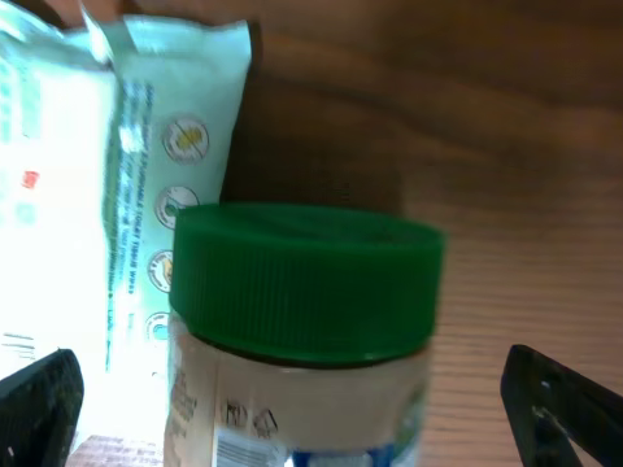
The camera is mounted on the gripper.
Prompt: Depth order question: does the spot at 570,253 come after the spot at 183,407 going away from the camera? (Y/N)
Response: Y

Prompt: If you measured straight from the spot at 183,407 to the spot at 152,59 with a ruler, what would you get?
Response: Estimated: 9 centimetres.

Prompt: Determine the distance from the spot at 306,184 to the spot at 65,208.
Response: Close to 7 centimetres.

